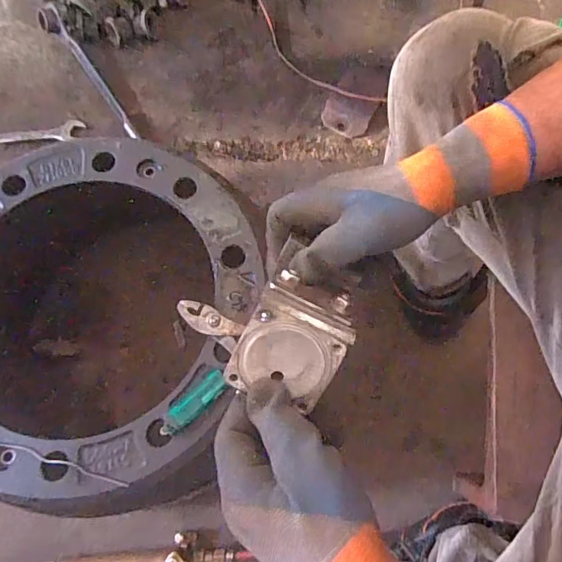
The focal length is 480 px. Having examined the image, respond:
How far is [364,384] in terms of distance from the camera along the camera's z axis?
0.754 meters

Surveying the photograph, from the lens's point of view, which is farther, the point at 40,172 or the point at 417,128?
the point at 40,172

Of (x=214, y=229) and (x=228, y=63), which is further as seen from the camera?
(x=228, y=63)

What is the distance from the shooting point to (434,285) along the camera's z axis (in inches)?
23.18

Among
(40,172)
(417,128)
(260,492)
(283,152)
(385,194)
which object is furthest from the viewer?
(283,152)

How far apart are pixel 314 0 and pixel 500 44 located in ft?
2.363

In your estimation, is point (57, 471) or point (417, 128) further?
point (57, 471)

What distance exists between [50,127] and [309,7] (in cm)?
53.2

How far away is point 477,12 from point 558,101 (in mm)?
119

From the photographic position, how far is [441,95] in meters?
0.361

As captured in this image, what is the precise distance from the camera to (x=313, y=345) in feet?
0.963

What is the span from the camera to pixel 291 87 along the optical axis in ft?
2.974

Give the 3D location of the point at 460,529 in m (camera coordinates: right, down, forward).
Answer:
(0.195, 0.268, 0.499)

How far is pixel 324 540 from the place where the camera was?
9.48 inches

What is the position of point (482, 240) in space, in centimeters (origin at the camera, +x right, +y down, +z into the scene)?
(18.7, -3.7, 42.5)

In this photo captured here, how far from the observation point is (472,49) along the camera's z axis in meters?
0.346

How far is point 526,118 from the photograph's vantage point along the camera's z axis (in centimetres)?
30.4

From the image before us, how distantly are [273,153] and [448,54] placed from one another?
0.536 meters

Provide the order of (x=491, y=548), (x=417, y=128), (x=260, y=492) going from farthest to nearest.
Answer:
1. (x=491, y=548)
2. (x=417, y=128)
3. (x=260, y=492)

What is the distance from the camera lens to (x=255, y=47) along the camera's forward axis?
0.937m

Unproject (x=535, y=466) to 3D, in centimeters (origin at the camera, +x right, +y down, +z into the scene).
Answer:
(27.0, 19.6, 48.0)

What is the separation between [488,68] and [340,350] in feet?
0.777

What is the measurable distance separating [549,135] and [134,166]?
44.2 centimetres
